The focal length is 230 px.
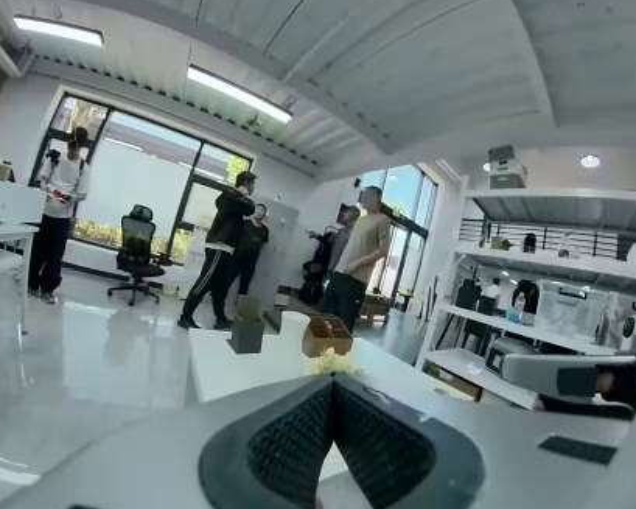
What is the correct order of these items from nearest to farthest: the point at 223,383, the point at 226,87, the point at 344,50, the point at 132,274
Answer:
the point at 223,383 < the point at 344,50 < the point at 226,87 < the point at 132,274

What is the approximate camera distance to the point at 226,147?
3.700 m

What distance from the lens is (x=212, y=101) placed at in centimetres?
292.0

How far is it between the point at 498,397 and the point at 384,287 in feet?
15.040

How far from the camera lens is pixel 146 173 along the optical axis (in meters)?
3.139

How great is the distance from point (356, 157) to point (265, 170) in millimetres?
1619

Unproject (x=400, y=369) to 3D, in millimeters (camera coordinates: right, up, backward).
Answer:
(310, -437, -801)

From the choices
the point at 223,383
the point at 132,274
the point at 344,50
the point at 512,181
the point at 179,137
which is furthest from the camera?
the point at 179,137

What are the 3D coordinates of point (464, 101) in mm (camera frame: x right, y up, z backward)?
(1373, 1469, -1786)

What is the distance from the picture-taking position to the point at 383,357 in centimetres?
90.9

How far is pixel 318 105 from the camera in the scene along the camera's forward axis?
226.3 centimetres

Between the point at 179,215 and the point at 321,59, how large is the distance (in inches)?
118.84

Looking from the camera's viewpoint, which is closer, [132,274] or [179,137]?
[132,274]

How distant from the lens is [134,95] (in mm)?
2581

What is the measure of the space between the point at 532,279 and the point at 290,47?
2893mm

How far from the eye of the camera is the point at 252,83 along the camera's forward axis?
2395 mm

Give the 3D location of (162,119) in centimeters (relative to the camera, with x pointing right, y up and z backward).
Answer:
(-240.5, 209.7, -299.1)

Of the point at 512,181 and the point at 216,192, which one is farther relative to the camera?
the point at 216,192

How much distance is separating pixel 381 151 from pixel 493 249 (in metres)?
2.039

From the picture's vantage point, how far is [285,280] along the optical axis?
433.2 centimetres

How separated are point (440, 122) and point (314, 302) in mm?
3238

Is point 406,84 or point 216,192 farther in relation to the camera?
point 216,192

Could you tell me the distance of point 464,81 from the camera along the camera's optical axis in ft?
5.119
